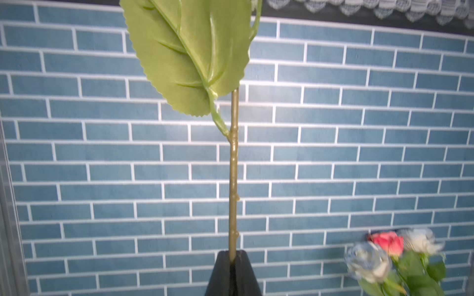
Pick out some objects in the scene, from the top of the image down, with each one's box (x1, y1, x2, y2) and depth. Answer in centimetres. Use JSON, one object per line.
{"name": "white artificial rose", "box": [397, 228, 445, 255], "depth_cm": 39.3}
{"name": "red artificial rose", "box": [369, 231, 404, 257], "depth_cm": 39.3}
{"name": "pale blue artificial rose", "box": [345, 242, 392, 283], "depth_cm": 32.3}

